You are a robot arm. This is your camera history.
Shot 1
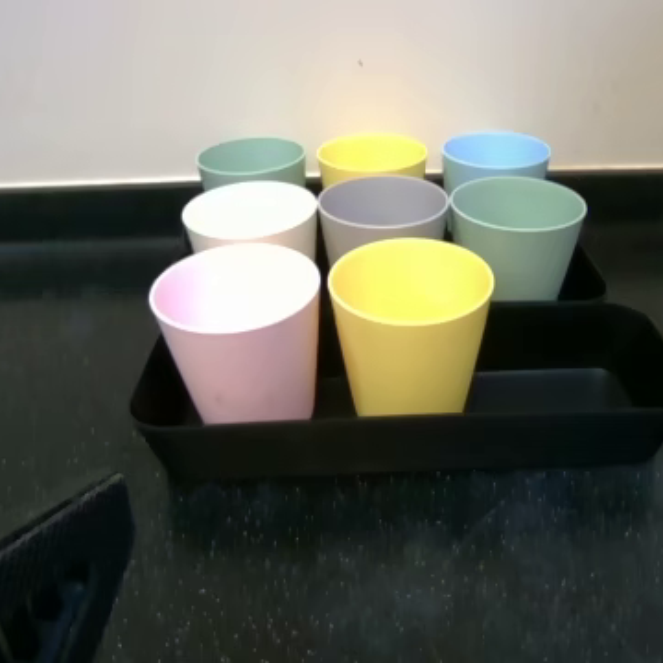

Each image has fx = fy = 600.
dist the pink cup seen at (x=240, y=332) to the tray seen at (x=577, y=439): 6.2 in
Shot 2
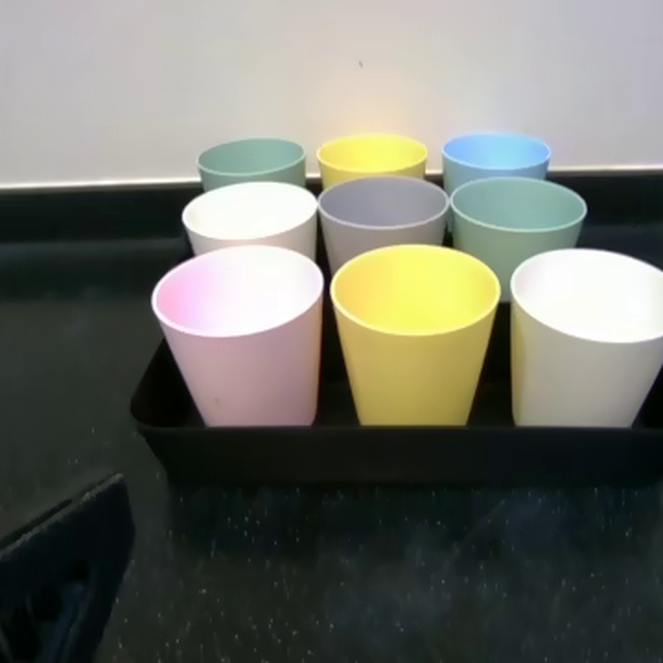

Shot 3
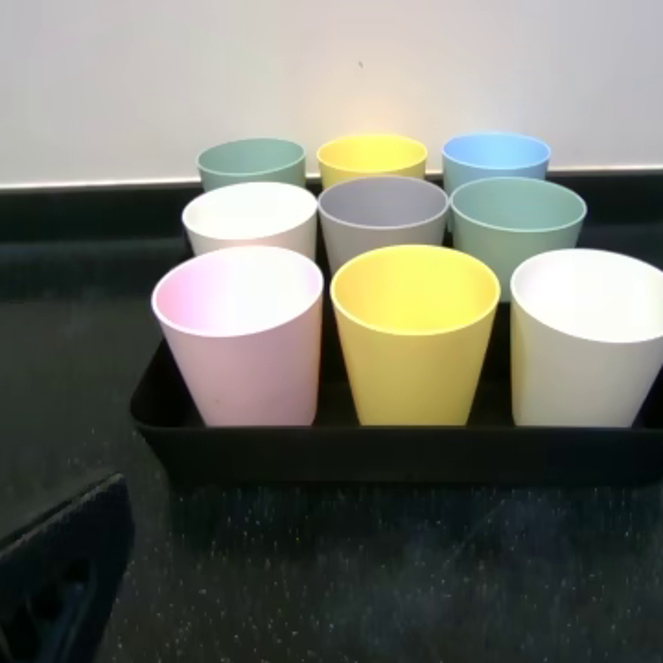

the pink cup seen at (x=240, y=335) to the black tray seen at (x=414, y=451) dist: 3.8 in
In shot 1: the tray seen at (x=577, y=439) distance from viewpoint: 10.8 in
